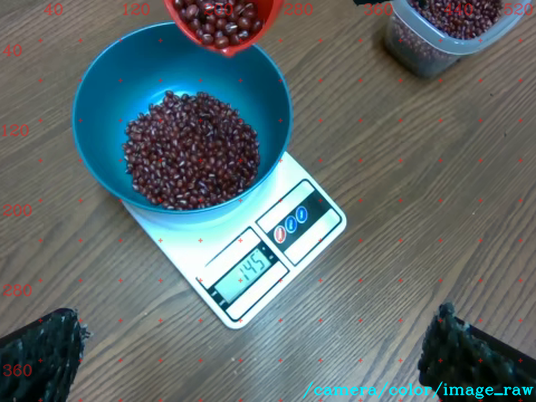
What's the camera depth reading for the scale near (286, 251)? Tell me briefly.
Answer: 336 millimetres, roughly.
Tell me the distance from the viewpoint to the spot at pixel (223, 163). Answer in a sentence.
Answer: It's roughly 311 millimetres from the lens.
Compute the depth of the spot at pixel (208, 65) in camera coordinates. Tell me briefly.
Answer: Around 334 millimetres.
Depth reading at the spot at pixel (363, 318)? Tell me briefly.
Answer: Estimated at 341 millimetres.
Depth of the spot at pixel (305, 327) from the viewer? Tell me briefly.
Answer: Roughly 332 millimetres.
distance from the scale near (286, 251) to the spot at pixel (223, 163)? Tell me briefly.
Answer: About 99 millimetres.
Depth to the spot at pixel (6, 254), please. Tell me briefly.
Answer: About 326 millimetres.
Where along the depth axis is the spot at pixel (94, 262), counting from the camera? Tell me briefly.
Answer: Around 331 millimetres.
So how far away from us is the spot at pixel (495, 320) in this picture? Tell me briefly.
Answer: Roughly 354 millimetres.
